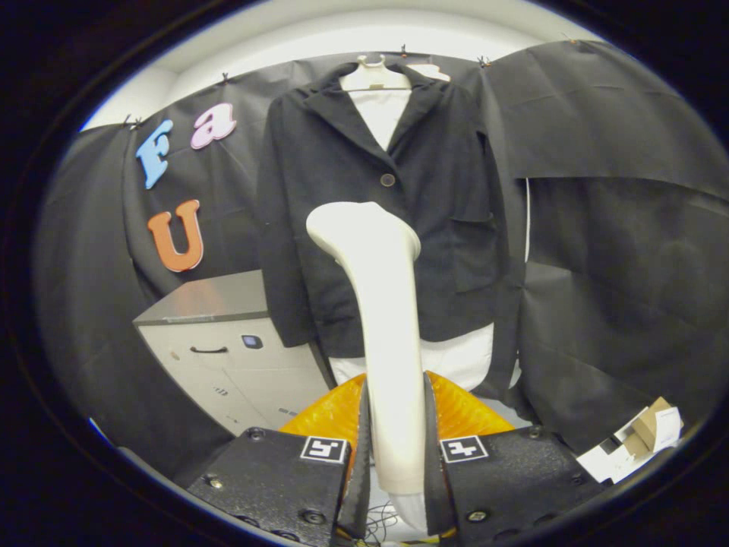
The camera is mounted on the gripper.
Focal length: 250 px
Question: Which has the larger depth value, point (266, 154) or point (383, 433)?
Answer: point (266, 154)

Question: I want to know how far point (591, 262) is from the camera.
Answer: around 54.2 cm

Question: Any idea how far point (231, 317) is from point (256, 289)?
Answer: around 13.3 cm

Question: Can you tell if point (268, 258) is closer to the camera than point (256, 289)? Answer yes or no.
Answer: yes

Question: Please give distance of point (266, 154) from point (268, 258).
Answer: around 21.2 cm

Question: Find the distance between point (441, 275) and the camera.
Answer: around 39.0 cm

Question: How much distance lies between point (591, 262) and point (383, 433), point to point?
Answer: around 86.9 cm

